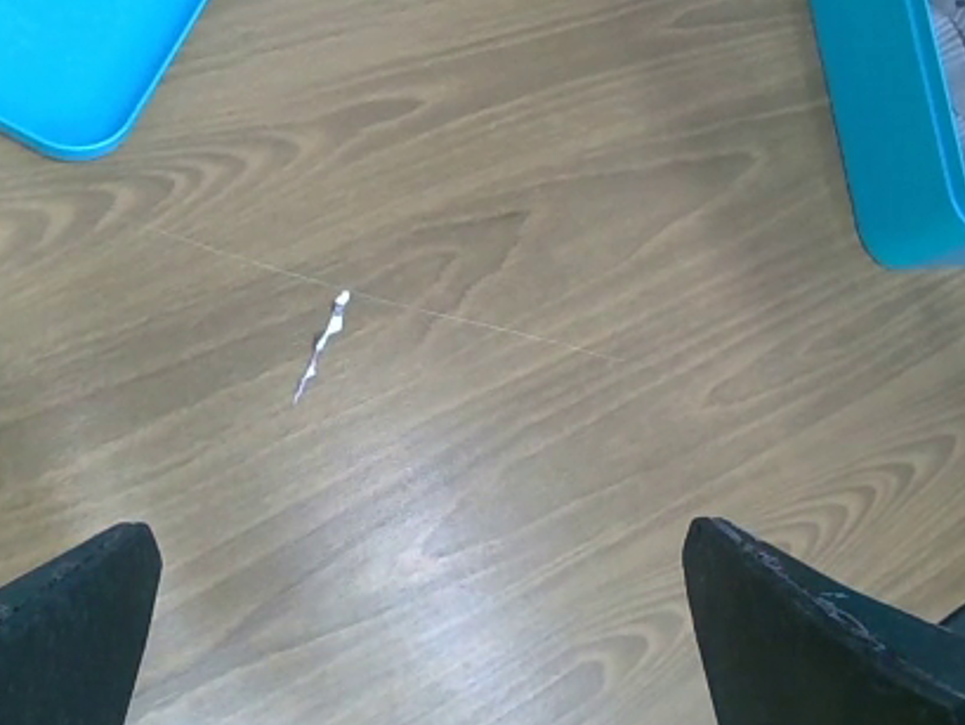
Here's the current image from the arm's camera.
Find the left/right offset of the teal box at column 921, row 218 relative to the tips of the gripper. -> Should be 23.7 centimeters to the right.
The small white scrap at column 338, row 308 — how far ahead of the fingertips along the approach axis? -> 18.1 centimeters or so.
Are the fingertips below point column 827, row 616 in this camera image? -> No.
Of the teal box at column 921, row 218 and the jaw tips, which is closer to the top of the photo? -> The teal box at column 921, row 218 is nearer the top of the photo than the jaw tips.
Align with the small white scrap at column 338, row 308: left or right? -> Left.
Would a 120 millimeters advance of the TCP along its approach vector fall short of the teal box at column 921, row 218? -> Yes
